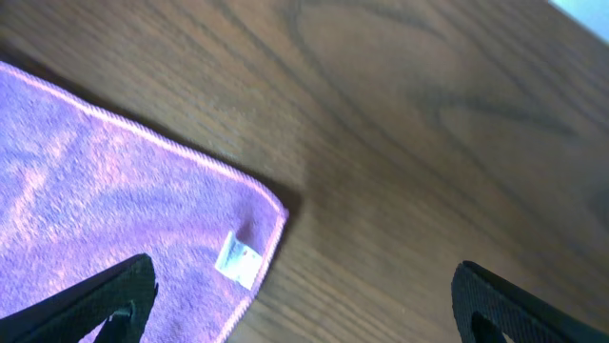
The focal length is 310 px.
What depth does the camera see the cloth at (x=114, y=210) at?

It's about 18.0 cm away.

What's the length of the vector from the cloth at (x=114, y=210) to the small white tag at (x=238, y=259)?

It comes to 7.8 cm.

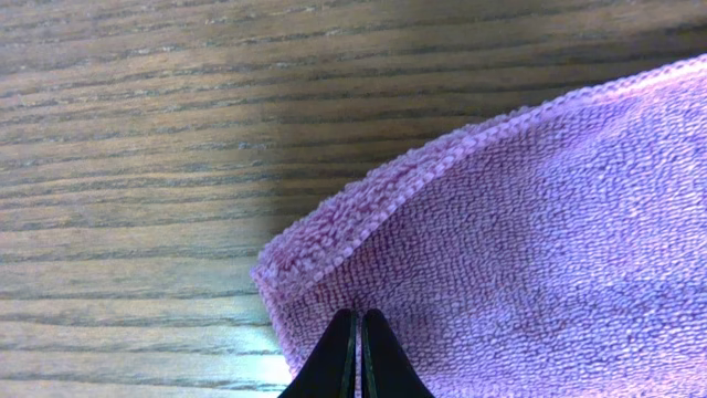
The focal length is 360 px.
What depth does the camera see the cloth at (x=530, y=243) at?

It's about 8.9 cm away.

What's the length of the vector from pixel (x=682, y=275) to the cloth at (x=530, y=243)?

It comes to 3.7 cm.

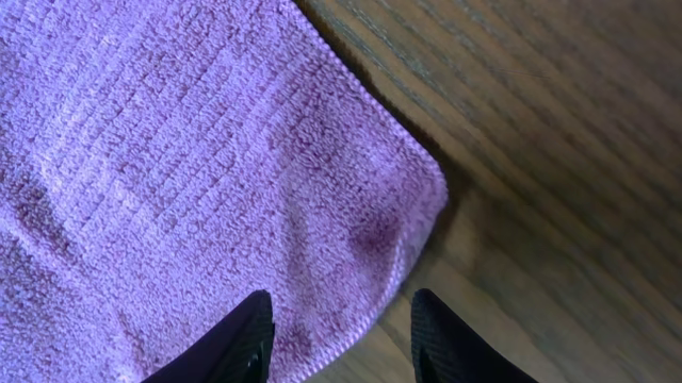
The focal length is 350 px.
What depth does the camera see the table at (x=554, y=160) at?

It's about 10.3 cm away.

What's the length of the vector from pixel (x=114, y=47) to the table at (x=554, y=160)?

It comes to 15.6 cm.

